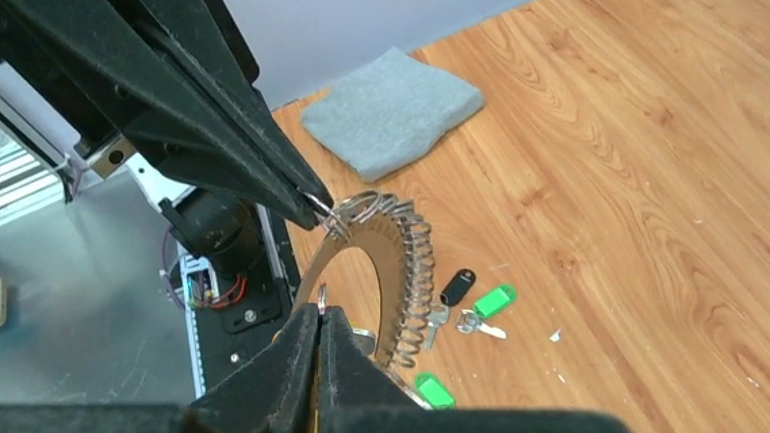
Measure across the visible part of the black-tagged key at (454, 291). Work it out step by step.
Real size ~ 4.8 cm
Opposite edges: (444, 304), (471, 271)
Size in the image = sqrt((471 - 444)**2 + (304 - 271)**2) = 43 px
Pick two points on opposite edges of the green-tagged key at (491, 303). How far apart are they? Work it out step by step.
Real size ~ 4.6 cm
Opposite edges: (477, 313), (513, 289)
Size in the image = sqrt((513 - 477)**2 + (313 - 289)**2) = 43 px
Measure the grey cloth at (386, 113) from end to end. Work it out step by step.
Real size ~ 19.0 cm
Opposite edges: (336, 155), (440, 69)
Size in the image = sqrt((440 - 336)**2 + (155 - 69)**2) = 135 px
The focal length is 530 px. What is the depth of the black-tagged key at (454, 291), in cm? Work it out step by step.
Distance = focal length * real size / size in the image = 530 * 4.8 / 43 = 59.2 cm
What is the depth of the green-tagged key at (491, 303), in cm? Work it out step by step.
Distance = focal length * real size / size in the image = 530 * 4.6 / 43 = 56.7 cm
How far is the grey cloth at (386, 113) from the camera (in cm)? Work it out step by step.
Distance = focal length * real size / size in the image = 530 * 19.0 / 135 = 74.6 cm
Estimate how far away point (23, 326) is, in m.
0.706
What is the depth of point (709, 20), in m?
0.661
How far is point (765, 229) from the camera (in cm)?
50.8
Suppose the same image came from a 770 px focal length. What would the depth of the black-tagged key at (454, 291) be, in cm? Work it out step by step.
Distance = focal length * real size / size in the image = 770 * 4.8 / 43 = 86.0 cm
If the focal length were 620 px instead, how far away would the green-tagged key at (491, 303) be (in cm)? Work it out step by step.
Distance = focal length * real size / size in the image = 620 * 4.6 / 43 = 66.3 cm
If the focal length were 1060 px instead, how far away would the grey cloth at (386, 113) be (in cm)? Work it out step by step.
Distance = focal length * real size / size in the image = 1060 * 19.0 / 135 = 149.2 cm
